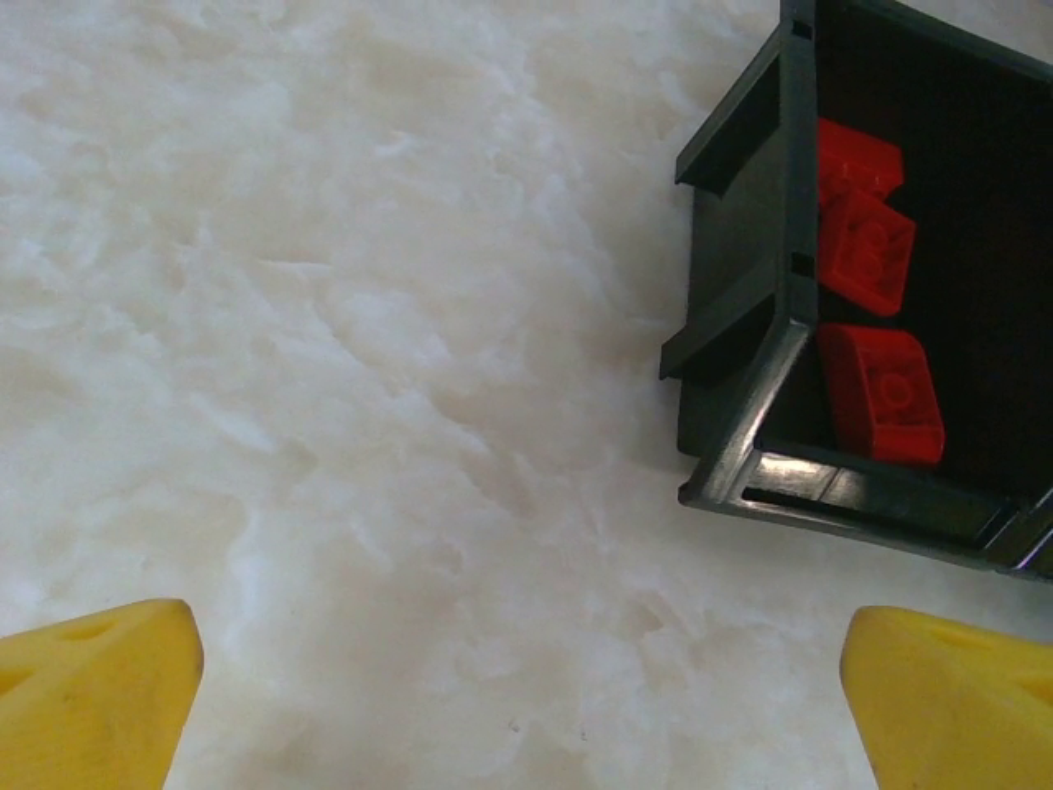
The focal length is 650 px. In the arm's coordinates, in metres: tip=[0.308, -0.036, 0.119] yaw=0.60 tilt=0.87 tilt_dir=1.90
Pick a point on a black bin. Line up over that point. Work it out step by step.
Black bin: pixel (876, 66)
Going straight down, the gripper lands at: (409, 643)
Error right in the picture ≈ 0.147 m
Error up in the picture ≈ 0.199 m
Picture right, in the arm's axes = (cos(yaw), sin(yaw)) = (cos(0.60), sin(0.60)) = (0.825, 0.565)
Picture up, in the arm's axes = (-sin(yaw), cos(yaw)) = (-0.565, 0.825)
Move = error right × picture right + error up × picture up = 0.147 × (0.825, 0.565) + 0.199 × (-0.565, 0.825) = (0.009, 0.247) m
Target = tip + move = (0.308, -0.036) + (0.009, 0.247) = (0.317, 0.211) m
Length of the move = √(0.009² + 0.247²) = 0.247 m
Already lined up (within 0.02 m)? 0.247 ≥ 0.02, so no
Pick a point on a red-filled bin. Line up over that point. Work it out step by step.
Red-filled bin: pixel (879, 379)
Going straight down, the gripper lands at: (409, 643)
Error right in the picture ≈ 0.164 m
Error up in the picture ≈ 0.093 m
Picture right, in the arm's axes = (cos(yaw), sin(yaw)) = (cos(0.60), sin(0.60)) = (0.825, 0.565)
Picture up, in the arm's axes = (-sin(yaw), cos(yaw)) = (-0.565, 0.825)
Move = error right × picture right + error up × picture up = 0.164 × (0.825, 0.565) + 0.093 × (-0.565, 0.825) = (0.083, 0.169) m
Target = tip + move = (0.308, -0.036) + (0.083, 0.169) = (0.391, 0.133) m
Length of the move = √(0.083² + 0.169²) = 0.188 m
Already lined up (within 0.02 m)? 0.188 ≥ 0.02, so no
